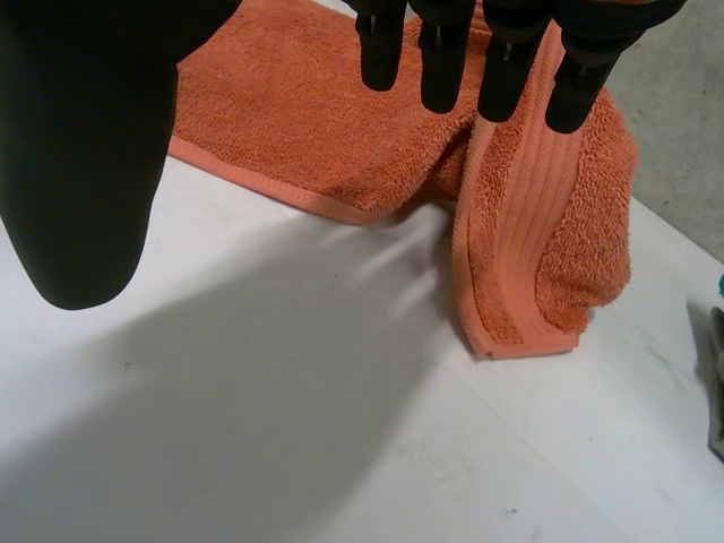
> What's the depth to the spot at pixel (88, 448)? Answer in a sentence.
The depth of the spot at pixel (88, 448) is 11.6 centimeters.
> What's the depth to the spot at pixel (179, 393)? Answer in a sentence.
The depth of the spot at pixel (179, 393) is 13.5 centimeters.
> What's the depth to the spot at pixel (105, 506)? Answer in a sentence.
The depth of the spot at pixel (105, 506) is 10.9 centimeters.
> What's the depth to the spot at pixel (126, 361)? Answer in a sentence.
The depth of the spot at pixel (126, 361) is 13.5 centimeters.
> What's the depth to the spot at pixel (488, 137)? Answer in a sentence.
The depth of the spot at pixel (488, 137) is 22.7 centimeters.
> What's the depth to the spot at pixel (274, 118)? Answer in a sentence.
The depth of the spot at pixel (274, 118) is 25.0 centimeters.
